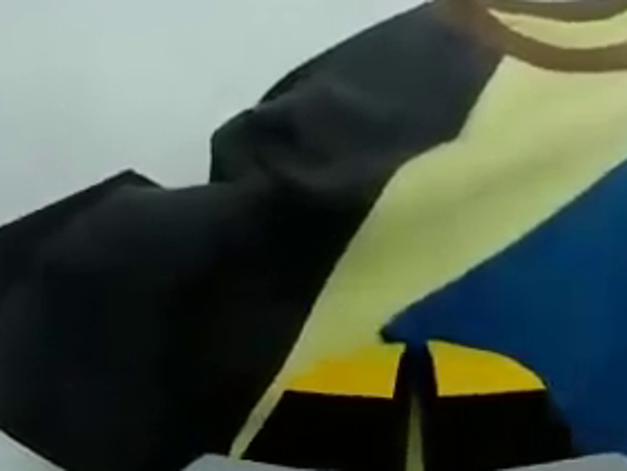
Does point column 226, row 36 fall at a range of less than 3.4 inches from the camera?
No.

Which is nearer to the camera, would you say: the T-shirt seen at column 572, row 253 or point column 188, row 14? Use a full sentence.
Of the T-shirt seen at column 572, row 253 and point column 188, row 14, the shallower in depth is the T-shirt seen at column 572, row 253.

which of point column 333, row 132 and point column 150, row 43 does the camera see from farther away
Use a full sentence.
Given point column 333, row 132 and point column 150, row 43, the farther one from the lens is point column 150, row 43.

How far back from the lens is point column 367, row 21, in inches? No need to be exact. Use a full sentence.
Along the camera's viewing axis, point column 367, row 21 is 8 inches out.

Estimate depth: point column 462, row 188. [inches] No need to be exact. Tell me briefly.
Point column 462, row 188 is at a depth of 6 inches.

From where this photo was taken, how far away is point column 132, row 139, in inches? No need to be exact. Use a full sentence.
In this image, the depth of point column 132, row 139 is roughly 7 inches.

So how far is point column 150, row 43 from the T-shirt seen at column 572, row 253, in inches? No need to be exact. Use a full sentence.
The distance separating point column 150, row 43 and the T-shirt seen at column 572, row 253 is roughly 8 inches.

